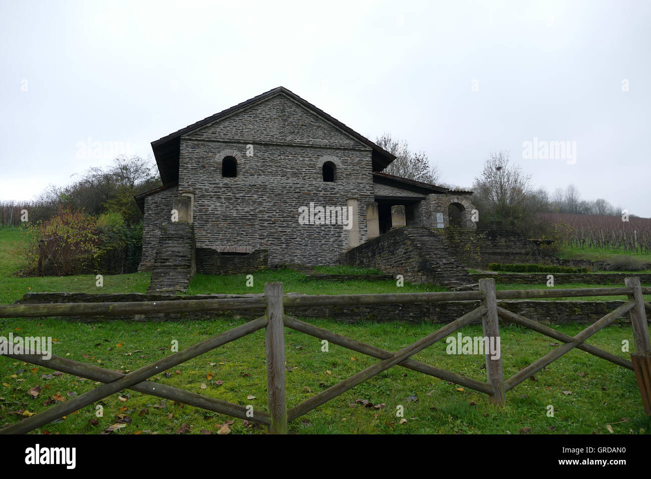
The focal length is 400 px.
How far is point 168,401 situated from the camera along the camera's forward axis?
4.24 m

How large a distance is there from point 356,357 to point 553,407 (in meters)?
2.58

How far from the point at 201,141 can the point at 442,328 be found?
15.4 meters

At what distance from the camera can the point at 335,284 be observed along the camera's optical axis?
11828mm

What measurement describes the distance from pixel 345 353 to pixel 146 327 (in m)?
3.83

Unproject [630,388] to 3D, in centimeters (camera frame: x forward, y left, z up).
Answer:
(474, -364, -178)

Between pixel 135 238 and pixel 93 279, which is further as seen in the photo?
pixel 135 238

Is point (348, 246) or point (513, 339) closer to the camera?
point (513, 339)

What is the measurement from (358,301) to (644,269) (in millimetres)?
21785

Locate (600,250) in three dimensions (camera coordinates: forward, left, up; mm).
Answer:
(30172, -20903, -856)

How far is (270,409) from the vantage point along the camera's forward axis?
127 inches

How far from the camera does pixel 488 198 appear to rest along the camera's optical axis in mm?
32312

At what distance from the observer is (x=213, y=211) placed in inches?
650

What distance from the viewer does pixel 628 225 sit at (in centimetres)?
3806

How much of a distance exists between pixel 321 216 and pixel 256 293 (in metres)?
8.16

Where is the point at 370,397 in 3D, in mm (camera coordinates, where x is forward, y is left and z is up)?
(4453, -508, -1766)

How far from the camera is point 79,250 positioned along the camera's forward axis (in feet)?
51.5

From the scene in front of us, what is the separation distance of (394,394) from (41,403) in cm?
377

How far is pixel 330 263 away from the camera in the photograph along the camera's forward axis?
17.4 m
